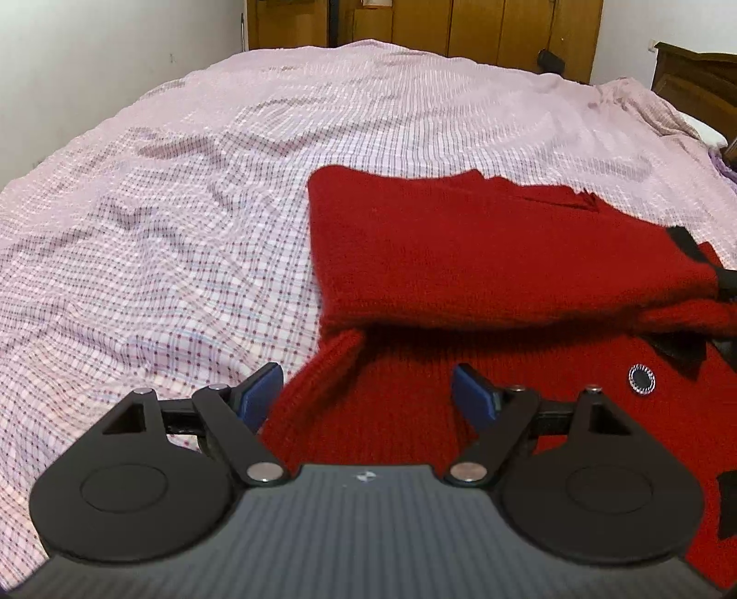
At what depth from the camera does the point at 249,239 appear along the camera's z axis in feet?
0.816

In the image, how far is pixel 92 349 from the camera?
0.176 metres

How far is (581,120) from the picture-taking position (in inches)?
22.89

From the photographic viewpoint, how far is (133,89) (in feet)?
5.008

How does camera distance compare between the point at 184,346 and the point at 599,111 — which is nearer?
the point at 184,346

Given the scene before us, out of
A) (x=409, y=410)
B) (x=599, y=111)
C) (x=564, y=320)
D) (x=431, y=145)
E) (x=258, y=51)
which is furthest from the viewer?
(x=258, y=51)

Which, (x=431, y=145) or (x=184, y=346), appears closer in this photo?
(x=184, y=346)

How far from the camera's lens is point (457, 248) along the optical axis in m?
0.212

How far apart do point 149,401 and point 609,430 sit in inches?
5.19

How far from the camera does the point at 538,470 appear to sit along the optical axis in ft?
0.187

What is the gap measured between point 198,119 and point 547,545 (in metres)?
0.585

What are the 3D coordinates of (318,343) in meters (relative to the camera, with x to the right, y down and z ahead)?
(-0.025, 0.026, 0.172)

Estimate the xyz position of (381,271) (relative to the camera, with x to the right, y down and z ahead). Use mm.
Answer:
(7, -11, 190)

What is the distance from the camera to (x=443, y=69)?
863 millimetres

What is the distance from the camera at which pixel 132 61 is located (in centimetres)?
141.5

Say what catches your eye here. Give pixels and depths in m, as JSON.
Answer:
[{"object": "red knitted cardigan", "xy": [484, 258], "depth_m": 0.207}, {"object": "bed", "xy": [184, 208], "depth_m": 0.282}]

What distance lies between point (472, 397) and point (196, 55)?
305.3 cm

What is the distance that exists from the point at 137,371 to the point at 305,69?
85.0 cm
